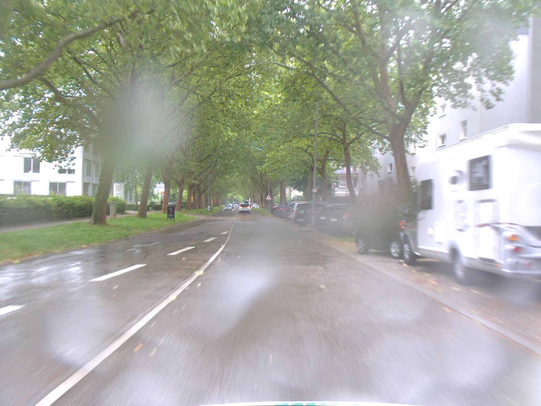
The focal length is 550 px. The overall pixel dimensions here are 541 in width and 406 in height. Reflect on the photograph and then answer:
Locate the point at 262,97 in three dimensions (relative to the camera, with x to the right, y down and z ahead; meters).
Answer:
(-0.63, -7.81, 42.43)

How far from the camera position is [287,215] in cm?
5057

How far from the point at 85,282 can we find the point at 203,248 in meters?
8.59

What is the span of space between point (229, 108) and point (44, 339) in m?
46.4

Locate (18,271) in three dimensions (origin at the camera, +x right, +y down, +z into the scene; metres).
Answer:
(-7.37, 1.90, 16.24)

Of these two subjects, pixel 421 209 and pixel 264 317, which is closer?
pixel 264 317

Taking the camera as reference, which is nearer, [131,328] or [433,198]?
[131,328]

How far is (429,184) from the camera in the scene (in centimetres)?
1229

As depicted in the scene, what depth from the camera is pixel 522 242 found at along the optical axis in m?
8.47

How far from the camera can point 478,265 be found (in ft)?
31.5

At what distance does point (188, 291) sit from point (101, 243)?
14896 millimetres

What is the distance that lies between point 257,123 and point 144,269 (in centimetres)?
3704

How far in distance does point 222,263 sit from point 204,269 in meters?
1.22

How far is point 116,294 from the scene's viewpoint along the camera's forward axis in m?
9.74

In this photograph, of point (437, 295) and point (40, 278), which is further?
point (40, 278)

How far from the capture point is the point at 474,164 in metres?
9.79

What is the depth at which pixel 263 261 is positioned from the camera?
15182 mm

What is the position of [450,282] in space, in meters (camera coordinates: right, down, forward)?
(3.60, 1.50, 10.79)

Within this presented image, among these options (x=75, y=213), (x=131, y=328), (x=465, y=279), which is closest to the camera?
(x=131, y=328)

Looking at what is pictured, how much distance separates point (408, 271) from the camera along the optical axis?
1231 cm

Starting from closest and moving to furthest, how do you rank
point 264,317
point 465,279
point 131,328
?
point 131,328
point 264,317
point 465,279

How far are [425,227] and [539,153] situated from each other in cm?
419

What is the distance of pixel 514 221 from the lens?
849 cm
